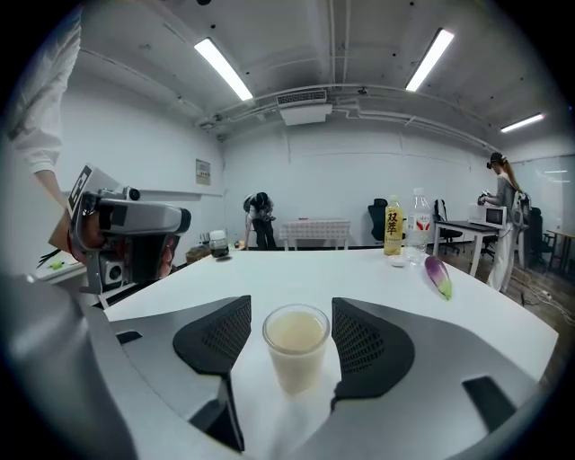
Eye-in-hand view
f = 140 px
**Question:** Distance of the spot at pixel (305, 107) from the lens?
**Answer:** 1.95 meters or so.

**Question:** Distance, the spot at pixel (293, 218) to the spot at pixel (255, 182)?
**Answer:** That's roughly 1.23 meters.

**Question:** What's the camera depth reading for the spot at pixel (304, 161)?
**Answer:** Maybe 2.74 meters.

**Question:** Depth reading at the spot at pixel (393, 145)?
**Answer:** Close to 2.26 meters.

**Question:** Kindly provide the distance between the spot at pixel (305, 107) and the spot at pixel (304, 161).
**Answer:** That's roughly 1.08 meters.

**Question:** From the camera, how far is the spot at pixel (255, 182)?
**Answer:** I'd estimate 3.02 meters.

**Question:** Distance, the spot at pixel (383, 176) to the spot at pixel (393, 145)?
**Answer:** That's roughly 0.82 meters.

